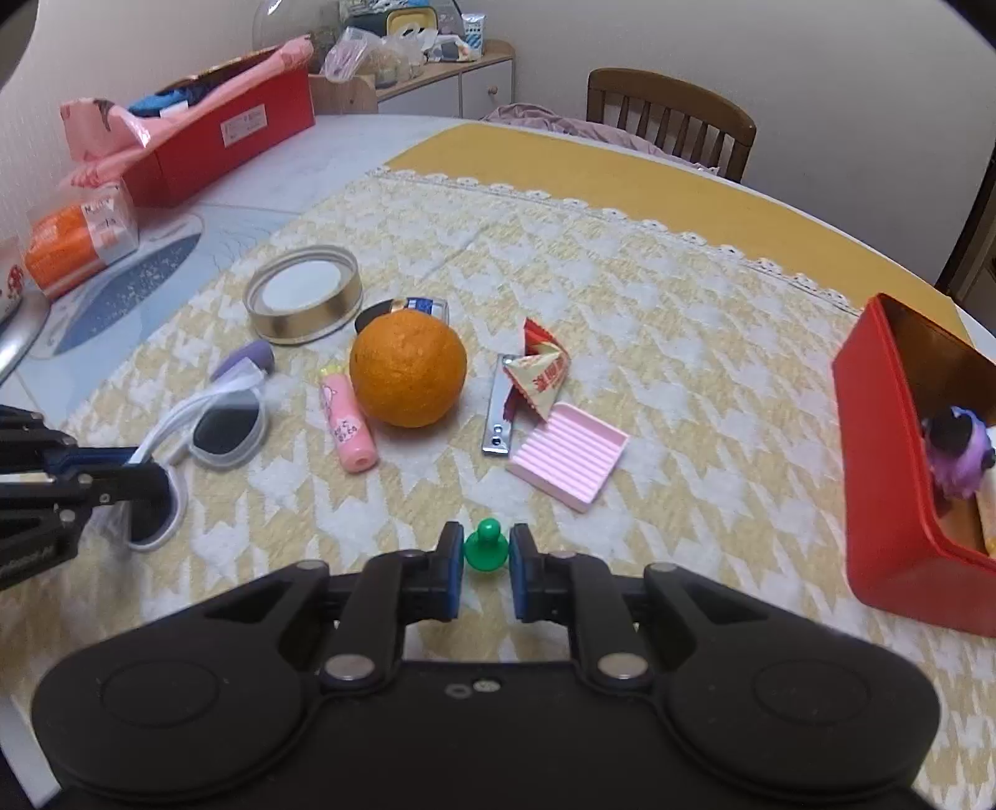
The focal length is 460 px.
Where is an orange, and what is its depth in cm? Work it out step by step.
Location: (409, 371)
Endpoints: (351, 351), (462, 385)
Span in pixels = √((462 - 351)² + (385 - 351)²) = 116 px
Real span ≈ 5.1 cm
Distance = focal length · real span / span in pixels = 460 · 5.1 / 116 = 20.2 cm
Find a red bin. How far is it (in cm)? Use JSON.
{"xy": [883, 473], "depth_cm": 16.2}
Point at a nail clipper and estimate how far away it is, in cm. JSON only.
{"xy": [499, 405], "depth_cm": 22.7}
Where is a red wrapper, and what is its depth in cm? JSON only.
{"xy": [540, 374], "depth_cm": 21.7}
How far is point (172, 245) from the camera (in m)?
0.368
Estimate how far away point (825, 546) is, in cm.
17.9
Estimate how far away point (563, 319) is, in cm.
27.2
